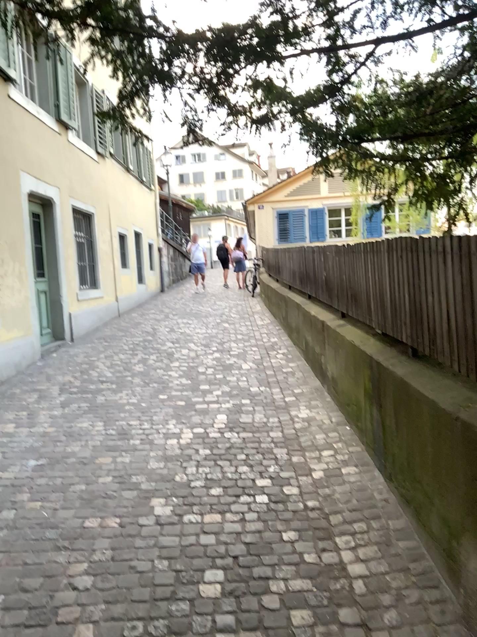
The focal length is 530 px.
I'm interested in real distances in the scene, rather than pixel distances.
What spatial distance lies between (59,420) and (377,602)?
10.2 ft

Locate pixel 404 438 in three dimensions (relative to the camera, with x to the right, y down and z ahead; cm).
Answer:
(82, 60, 263)

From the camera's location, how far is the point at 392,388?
2.81 m

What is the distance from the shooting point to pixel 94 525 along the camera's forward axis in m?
2.80

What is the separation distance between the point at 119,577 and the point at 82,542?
1.24 ft

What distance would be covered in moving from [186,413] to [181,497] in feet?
5.00

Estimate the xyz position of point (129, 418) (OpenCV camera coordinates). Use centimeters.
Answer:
(-94, 86, 451)

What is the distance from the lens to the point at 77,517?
113 inches

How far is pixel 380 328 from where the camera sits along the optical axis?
3490mm

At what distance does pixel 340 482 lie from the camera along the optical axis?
3.18 meters

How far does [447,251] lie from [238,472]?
1943 millimetres

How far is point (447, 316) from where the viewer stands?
7.56 ft

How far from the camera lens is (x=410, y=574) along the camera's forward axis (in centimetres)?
229

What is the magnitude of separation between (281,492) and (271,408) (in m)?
1.54

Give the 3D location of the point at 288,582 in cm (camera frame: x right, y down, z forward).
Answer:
(21, 115, 231)

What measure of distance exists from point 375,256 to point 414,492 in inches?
57.2

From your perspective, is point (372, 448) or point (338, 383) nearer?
point (372, 448)

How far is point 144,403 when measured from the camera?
4922 millimetres

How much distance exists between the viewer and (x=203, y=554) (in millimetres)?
2514
